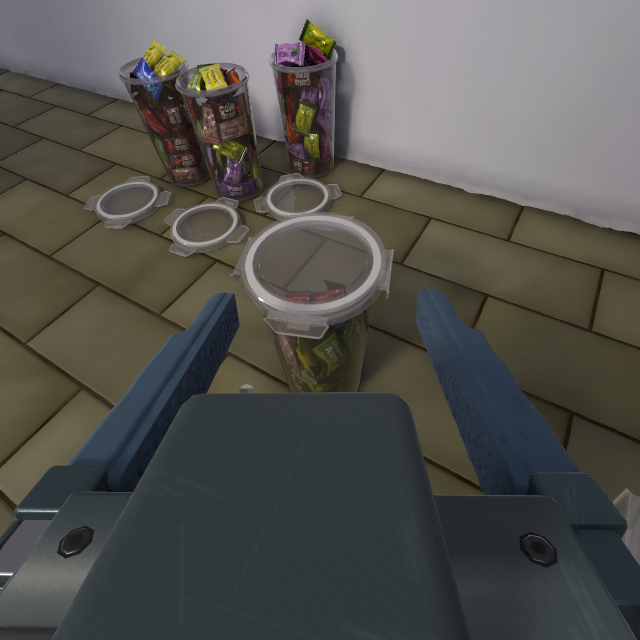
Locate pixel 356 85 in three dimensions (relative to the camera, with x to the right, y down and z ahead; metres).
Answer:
(0.049, -0.313, 0.496)

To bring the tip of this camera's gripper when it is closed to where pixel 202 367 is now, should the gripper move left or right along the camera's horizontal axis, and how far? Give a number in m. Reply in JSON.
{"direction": "left", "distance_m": 0.042}

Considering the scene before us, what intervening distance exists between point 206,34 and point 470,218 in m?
0.478

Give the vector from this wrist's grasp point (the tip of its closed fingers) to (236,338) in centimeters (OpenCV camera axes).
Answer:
(-8.9, 2.5, 21.4)

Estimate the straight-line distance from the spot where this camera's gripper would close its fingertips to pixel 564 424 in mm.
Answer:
264

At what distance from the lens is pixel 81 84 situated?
80.3 cm

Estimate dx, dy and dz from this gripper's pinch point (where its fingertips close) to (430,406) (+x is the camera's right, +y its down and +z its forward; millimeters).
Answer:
(95, 82, 159)

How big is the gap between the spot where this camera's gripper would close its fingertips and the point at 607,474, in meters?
0.278

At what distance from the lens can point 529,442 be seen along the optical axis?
0.268ft

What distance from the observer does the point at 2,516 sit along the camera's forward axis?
291mm

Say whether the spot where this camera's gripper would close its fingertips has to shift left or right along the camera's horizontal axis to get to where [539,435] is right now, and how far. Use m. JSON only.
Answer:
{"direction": "right", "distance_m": 0.047}

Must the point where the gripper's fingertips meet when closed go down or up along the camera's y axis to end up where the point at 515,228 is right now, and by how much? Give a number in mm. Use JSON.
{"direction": "up", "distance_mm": 108}

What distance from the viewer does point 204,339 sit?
130mm

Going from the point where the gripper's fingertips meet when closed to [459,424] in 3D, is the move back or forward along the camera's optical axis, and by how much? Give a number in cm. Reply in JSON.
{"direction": "back", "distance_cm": 6.0}

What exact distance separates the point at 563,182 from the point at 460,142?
13.3cm

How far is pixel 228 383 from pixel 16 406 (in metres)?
0.200

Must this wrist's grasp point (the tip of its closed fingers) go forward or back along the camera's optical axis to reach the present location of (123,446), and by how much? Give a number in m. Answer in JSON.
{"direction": "back", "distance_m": 0.083}

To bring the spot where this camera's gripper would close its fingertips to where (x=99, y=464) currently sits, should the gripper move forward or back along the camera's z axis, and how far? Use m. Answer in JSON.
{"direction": "back", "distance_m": 0.087}

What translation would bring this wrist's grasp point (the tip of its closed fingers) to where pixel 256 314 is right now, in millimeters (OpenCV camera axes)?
(-71, 0, 232)

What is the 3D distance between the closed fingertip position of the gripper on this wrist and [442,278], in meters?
0.288
